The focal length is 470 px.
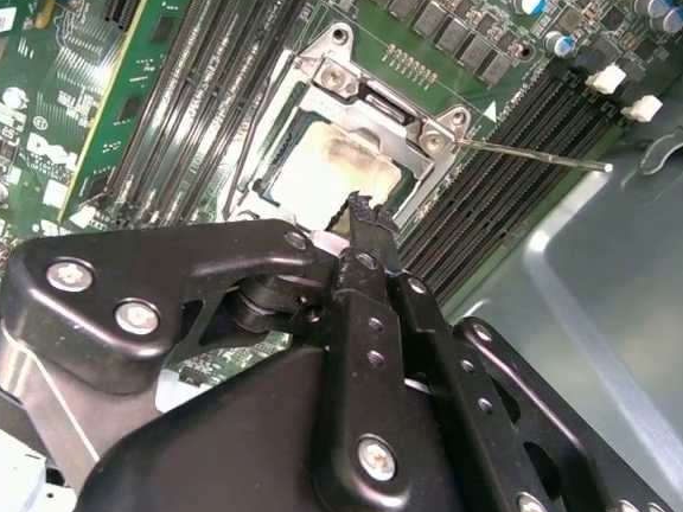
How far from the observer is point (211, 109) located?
177mm

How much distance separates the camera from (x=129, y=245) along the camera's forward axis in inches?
3.20

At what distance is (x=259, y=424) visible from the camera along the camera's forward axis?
6.6 centimetres

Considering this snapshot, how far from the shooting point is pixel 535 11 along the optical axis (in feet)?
0.524

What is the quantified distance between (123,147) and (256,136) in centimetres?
5.0

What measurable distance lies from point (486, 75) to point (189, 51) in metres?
0.108

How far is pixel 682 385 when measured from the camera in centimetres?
13.7

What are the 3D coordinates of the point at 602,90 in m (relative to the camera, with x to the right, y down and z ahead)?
(0.092, -0.058, 0.166)

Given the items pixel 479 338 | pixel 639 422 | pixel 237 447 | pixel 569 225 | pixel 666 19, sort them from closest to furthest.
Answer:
pixel 237 447 → pixel 479 338 → pixel 639 422 → pixel 666 19 → pixel 569 225

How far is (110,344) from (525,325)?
173 mm

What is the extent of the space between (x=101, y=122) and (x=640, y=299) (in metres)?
0.188

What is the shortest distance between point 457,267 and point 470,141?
0.200ft

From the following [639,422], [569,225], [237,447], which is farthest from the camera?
[569,225]

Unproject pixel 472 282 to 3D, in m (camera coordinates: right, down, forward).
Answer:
(0.063, 0.013, 0.230)

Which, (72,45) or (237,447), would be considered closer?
(237,447)

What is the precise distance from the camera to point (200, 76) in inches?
6.69

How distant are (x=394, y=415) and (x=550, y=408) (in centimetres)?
4.8

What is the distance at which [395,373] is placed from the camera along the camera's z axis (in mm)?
82

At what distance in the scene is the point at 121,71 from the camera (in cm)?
14.0

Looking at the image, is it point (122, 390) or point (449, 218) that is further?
point (449, 218)

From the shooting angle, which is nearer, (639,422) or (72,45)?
(639,422)

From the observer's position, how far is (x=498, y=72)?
17.3 cm

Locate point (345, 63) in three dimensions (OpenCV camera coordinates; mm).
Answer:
(1, -69, 169)
